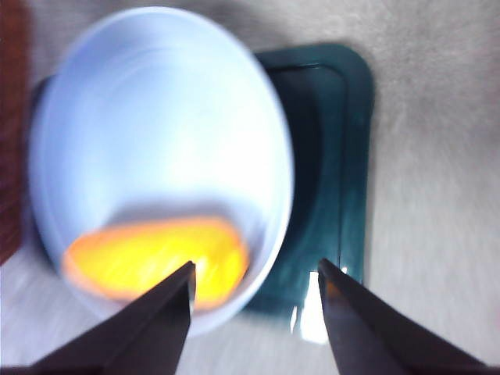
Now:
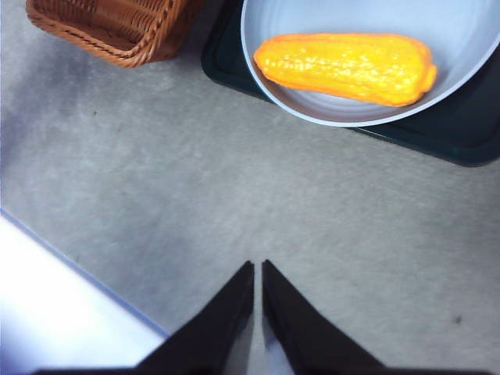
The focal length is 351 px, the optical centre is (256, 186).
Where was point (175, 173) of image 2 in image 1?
out of view
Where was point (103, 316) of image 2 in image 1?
out of view
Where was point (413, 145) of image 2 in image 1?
[265, 318]
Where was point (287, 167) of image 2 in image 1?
hidden
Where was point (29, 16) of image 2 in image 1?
out of view
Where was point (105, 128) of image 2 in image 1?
out of view
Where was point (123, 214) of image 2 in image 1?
out of view
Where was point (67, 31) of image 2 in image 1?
out of view
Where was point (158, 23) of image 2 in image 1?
out of view
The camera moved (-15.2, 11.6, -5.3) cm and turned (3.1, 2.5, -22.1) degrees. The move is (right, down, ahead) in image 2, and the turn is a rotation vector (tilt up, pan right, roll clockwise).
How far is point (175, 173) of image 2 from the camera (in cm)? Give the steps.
In image 1: out of view, so can't triangulate
Depth by eye ≈ 33.9 cm
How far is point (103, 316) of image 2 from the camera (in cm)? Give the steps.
In image 1: out of view, so can't triangulate
Depth by eye ≈ 34.3 cm
